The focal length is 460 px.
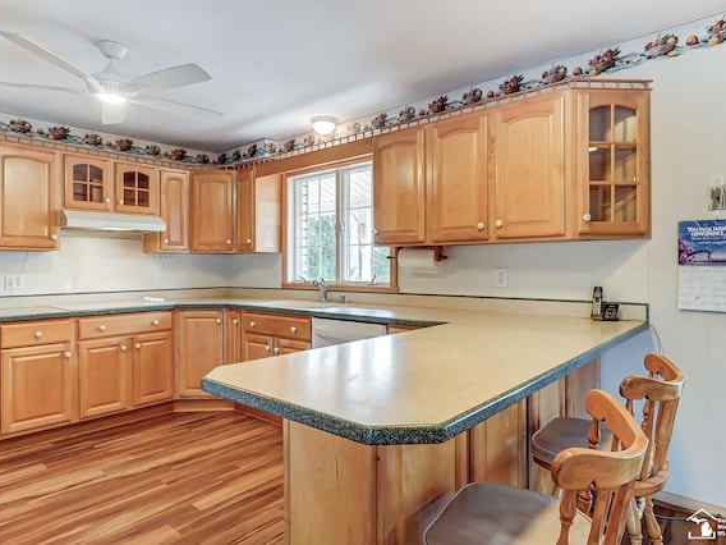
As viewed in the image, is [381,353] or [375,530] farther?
[381,353]

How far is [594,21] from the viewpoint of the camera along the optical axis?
2283 millimetres

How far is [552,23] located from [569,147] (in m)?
0.61

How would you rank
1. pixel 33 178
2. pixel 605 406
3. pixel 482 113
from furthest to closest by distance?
pixel 33 178, pixel 482 113, pixel 605 406

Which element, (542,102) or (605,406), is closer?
(605,406)

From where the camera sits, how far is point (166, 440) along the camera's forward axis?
319cm

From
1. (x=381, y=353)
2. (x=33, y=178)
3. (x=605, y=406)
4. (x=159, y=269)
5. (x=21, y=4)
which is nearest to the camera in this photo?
(x=605, y=406)

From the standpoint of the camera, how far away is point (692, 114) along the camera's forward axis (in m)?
2.30

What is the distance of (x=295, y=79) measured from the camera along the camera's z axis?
2.97m

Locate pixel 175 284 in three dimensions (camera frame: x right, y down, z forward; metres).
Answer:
(-1.83, 0.12, 4.50)

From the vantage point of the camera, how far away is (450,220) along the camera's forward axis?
2.80m

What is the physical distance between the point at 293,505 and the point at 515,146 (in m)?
2.09

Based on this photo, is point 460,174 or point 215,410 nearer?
point 460,174

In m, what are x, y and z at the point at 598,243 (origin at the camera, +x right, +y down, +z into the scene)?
(1.30, -0.16, 2.58)

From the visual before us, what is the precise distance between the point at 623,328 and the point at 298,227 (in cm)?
292

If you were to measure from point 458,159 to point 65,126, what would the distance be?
3251mm

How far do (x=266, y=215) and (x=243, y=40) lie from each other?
1970 millimetres

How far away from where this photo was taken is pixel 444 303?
321 cm

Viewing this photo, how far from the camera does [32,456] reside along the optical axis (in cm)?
293

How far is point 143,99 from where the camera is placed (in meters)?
2.61

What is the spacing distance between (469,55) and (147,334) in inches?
120

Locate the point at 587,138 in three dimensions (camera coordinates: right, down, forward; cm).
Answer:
(112, -67, 234)

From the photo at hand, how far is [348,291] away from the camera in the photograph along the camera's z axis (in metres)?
3.81
